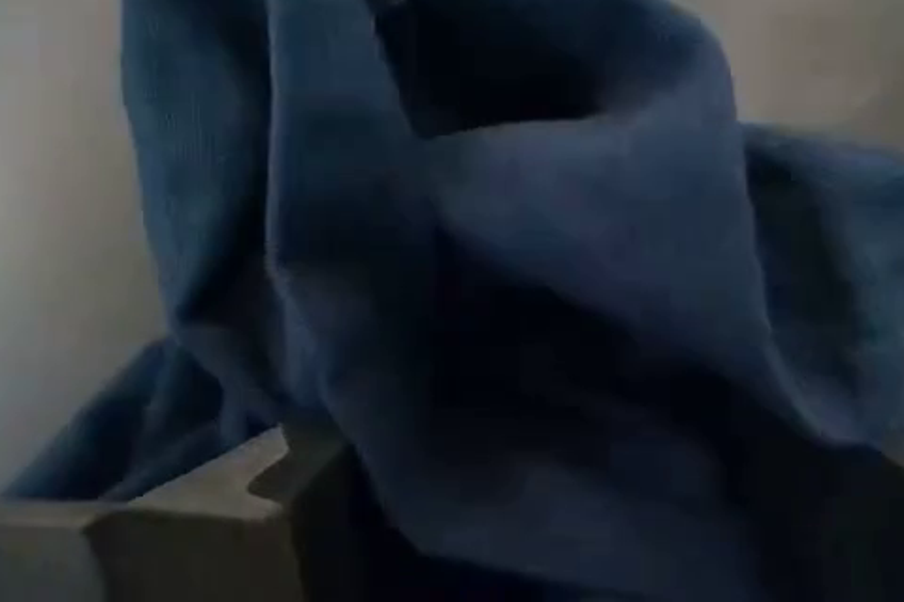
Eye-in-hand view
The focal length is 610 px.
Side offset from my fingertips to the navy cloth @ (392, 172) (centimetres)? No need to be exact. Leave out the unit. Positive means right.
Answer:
-3
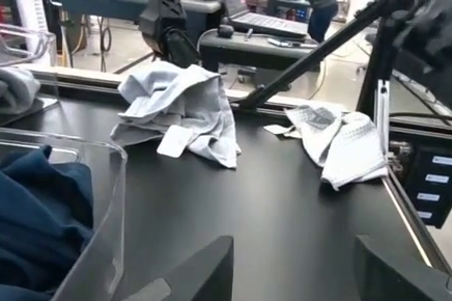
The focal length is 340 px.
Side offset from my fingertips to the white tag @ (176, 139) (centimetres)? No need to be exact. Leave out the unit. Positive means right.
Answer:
-14
